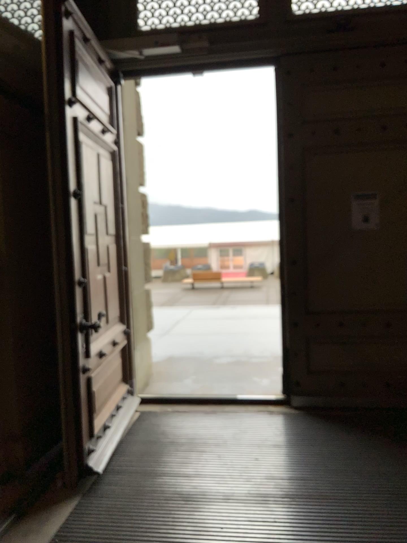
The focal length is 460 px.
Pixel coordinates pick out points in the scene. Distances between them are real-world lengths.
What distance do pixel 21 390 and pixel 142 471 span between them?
959mm

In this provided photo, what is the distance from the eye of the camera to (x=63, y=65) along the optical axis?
2656 millimetres

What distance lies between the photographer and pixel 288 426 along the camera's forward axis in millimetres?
3482

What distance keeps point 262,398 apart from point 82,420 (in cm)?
180

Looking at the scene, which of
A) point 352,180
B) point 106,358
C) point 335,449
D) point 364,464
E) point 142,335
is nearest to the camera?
point 364,464

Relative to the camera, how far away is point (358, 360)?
382 centimetres

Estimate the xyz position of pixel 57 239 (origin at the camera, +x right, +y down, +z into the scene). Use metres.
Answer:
(-0.82, -0.17, 2.56)

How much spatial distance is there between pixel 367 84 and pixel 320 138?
0.53 metres

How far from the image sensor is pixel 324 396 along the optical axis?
3.86m

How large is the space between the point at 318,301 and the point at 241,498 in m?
1.79

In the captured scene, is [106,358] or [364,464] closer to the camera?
[364,464]

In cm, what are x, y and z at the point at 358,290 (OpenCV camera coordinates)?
(126, 17, 378)

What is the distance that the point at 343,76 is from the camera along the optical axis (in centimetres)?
366

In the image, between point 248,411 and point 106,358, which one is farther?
point 248,411

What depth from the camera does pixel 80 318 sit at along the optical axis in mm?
2746

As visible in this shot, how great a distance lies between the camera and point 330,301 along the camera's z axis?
3.82 meters

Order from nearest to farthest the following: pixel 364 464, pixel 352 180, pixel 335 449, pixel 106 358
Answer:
pixel 364 464 → pixel 335 449 → pixel 106 358 → pixel 352 180

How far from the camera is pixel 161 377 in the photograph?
467 cm

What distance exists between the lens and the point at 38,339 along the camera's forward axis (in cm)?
324

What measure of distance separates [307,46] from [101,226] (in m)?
2.17

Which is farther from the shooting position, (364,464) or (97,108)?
(97,108)

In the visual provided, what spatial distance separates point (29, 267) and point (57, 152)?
89cm

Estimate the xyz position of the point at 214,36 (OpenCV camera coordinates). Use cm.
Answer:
(8, -189, 371)
